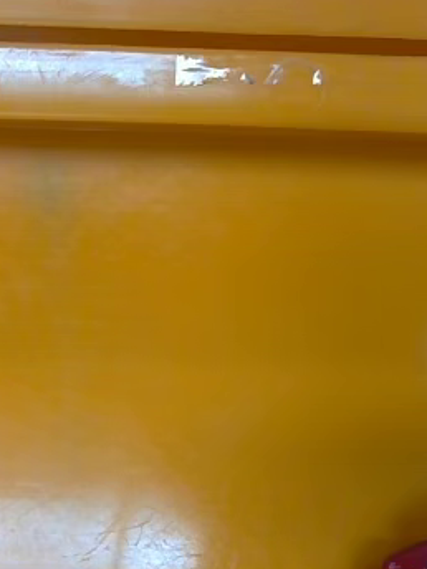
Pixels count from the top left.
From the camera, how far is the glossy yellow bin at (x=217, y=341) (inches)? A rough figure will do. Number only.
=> 9
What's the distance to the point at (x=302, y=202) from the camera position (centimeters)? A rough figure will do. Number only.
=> 21
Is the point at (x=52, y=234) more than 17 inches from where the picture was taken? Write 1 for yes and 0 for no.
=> 0
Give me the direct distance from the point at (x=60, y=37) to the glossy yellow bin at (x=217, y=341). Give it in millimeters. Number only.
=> 114
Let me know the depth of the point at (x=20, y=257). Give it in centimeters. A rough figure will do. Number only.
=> 22
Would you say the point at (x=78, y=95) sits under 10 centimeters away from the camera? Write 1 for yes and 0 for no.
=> 0
